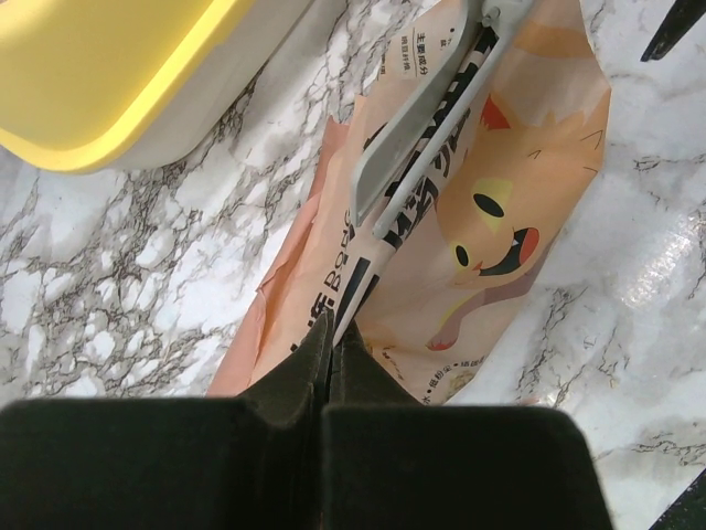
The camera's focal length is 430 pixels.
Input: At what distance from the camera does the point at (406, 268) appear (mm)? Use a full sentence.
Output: The distance from the camera to the point at (406, 268) is 155 mm.
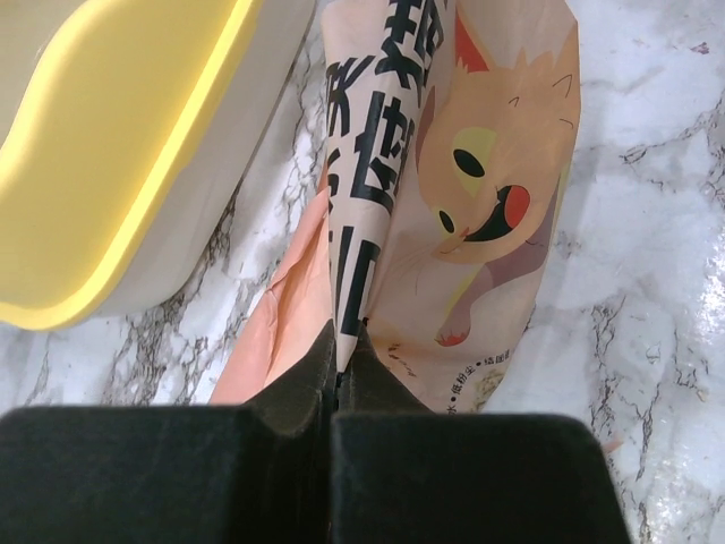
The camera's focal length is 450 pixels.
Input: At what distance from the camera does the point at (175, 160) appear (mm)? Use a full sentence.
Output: The distance from the camera to the point at (175, 160) is 252 mm.
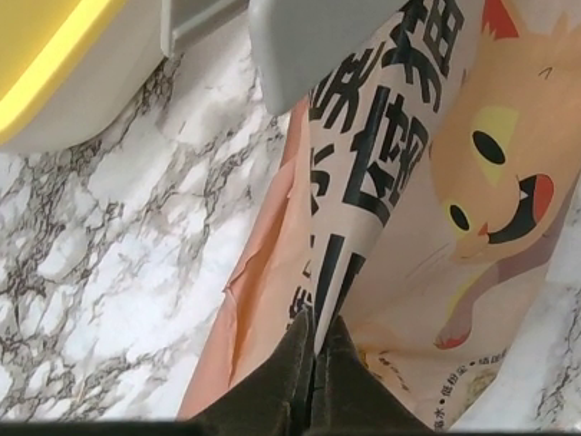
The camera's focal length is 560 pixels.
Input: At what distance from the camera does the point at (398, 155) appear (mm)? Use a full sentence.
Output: The distance from the camera to the point at (398, 155) is 117 mm.
